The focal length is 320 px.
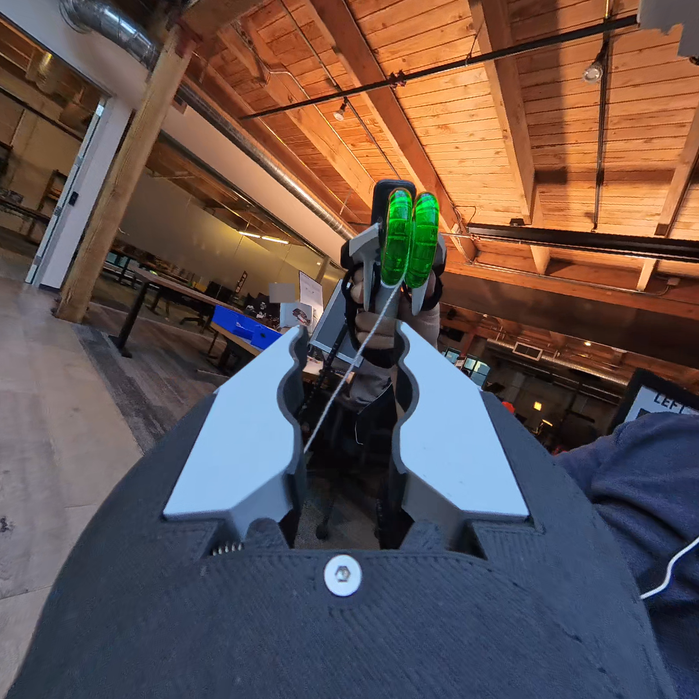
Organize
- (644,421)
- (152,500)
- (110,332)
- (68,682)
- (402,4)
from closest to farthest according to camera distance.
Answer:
1. (68,682)
2. (152,500)
3. (644,421)
4. (402,4)
5. (110,332)

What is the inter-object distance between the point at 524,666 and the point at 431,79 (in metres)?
3.968

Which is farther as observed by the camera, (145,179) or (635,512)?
(145,179)

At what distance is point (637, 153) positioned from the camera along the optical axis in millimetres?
2771

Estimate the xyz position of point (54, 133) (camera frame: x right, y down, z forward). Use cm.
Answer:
(-414.4, -301.6, 457.8)

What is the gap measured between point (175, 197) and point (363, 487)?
4.576 m

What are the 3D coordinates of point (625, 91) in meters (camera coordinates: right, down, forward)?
(2.055, -1.910, 2.370)

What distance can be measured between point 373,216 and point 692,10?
1.926 m

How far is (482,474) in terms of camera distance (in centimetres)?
6.9

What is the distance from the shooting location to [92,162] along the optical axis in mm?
3785

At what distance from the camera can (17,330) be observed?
2.322 metres

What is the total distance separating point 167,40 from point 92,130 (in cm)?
159.9

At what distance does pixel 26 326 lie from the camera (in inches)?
96.36

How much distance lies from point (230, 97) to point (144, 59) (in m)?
1.535

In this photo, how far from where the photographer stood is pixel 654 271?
166.09 inches

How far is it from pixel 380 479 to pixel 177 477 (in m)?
2.688

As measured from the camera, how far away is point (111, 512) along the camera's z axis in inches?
2.48

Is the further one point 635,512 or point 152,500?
point 635,512

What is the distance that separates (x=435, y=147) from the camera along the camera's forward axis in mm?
3815

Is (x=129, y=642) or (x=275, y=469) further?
(x=275, y=469)

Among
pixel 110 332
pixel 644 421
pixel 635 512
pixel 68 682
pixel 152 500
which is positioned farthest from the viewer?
pixel 110 332

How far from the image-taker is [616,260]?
4.313m

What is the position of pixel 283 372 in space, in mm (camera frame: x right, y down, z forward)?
(-21, 8, 102)
